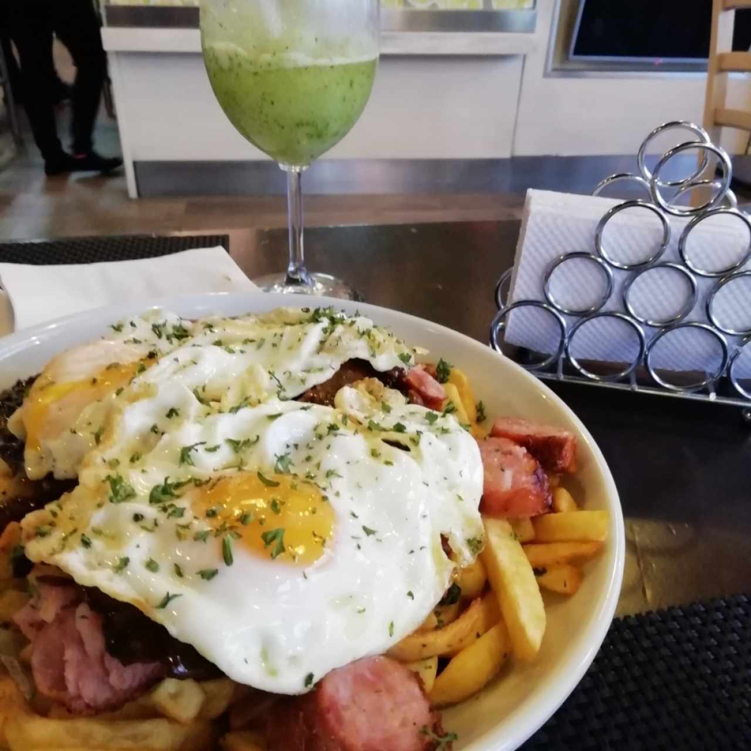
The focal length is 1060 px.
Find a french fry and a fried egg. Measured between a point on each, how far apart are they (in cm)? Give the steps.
French fry: pixel (514, 587), depth ≈ 30.8 cm
Fried egg: pixel (270, 498), depth ≈ 29.8 cm
Offset across the image ≈ 7.5 cm
Depth offset = 30.8 − 29.8 = 1.0 cm
Total distance = √(offset across the image² + depth offset²) = √(7.5² + 1.0²) = 7.6 cm
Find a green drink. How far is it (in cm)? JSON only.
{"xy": [289, 99], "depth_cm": 46.5}
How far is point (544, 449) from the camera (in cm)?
34.4
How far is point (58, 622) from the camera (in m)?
0.290
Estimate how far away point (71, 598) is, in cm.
29.2
